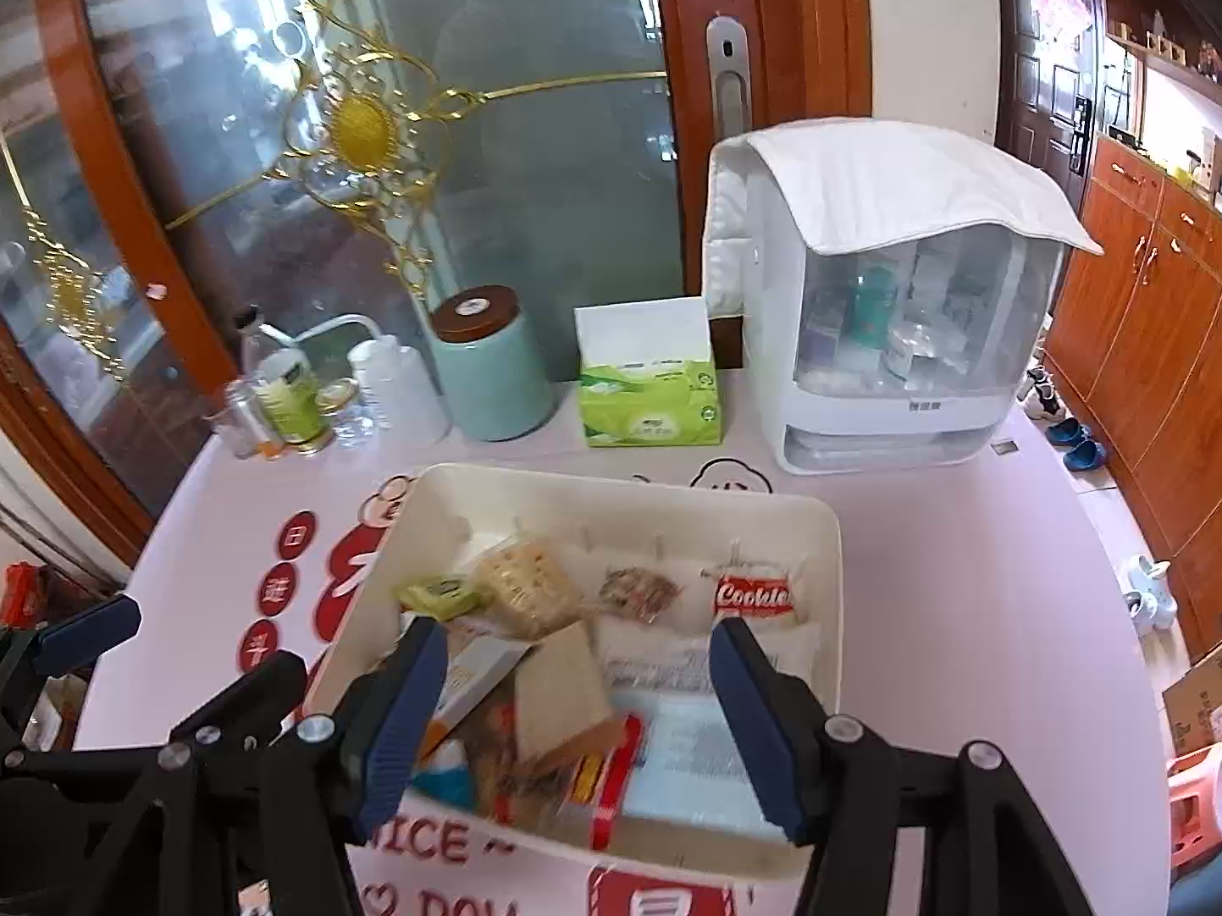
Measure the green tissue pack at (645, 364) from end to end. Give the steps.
Actual size ≈ 13.3 cm
Edge pixels: (639, 302), (653, 445)
Size in the image = √((653 − 639)² + (445 − 302)²) = 144 px
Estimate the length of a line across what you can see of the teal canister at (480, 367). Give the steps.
Actual size ≈ 9.7 cm
Edge pixels: (440, 383), (536, 346)
Size in the image = √((536 − 440)² + (383 − 346)²) = 103 px
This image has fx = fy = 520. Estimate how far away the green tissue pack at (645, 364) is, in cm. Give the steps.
Distance from the camera = focal length × actual size / size in the image = 520 × 13.3 / 144 = 48.0 cm
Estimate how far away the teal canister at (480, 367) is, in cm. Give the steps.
Distance from the camera = focal length × actual size / size in the image = 520 × 9.7 / 103 = 49.0 cm
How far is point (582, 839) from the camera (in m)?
0.225
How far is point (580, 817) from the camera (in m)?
0.229
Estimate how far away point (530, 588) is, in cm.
36.3
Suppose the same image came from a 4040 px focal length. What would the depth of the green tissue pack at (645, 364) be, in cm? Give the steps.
Distance from the camera = focal length × actual size / size in the image = 4040 × 13.3 / 144 = 373.1 cm
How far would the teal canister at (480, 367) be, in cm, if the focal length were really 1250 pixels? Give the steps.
Distance from the camera = focal length × actual size / size in the image = 1250 × 9.7 / 103 = 117.7 cm
